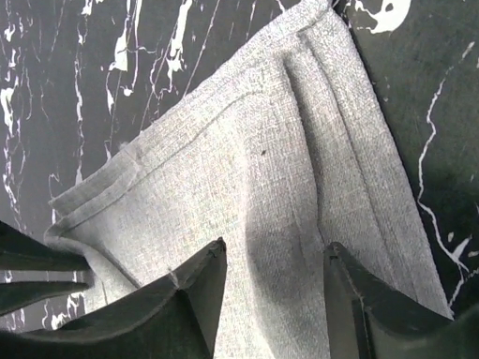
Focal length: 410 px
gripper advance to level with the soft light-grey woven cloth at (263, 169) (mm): 25
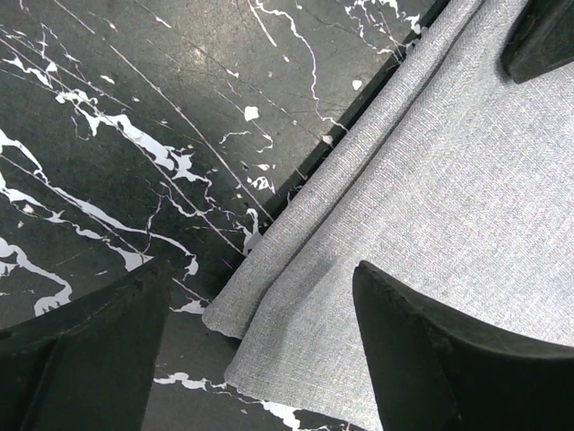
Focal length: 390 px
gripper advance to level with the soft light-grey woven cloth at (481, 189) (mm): 52
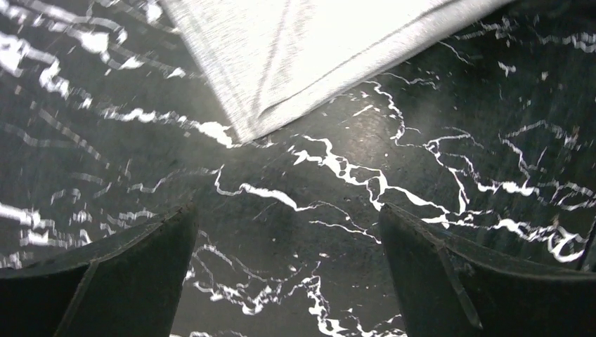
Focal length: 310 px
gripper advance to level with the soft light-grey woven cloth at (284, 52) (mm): 134
